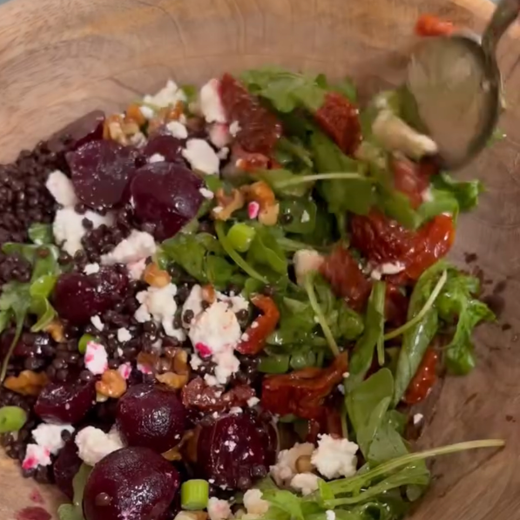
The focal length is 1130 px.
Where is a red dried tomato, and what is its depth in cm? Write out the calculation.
Pixel: (402, 241)
Edge pixels: (351, 235), (451, 246)
Apparent span = √((451 − 351)² + (246 − 235)²) = 101 px
Actual span ≈ 4.5 cm
Distance = focal length × actual span / apparent span = 1130 × 4.5 / 101 = 50.3 cm
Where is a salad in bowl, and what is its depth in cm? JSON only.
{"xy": [222, 325], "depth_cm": 50.5}
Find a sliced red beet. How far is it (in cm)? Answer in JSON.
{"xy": [130, 494], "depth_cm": 46.5}
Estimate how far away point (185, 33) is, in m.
0.543
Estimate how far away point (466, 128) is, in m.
0.498
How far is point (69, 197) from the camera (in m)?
0.541
